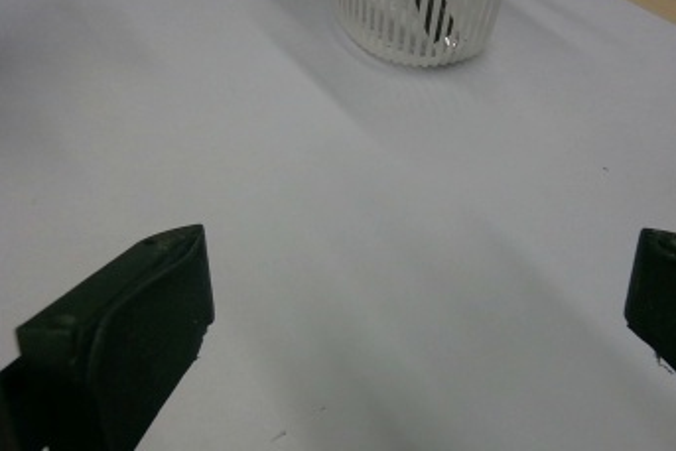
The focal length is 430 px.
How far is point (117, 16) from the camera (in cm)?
31.2
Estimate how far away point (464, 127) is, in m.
0.260
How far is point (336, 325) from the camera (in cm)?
19.2
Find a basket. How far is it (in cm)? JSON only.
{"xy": [418, 16], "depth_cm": 25.1}
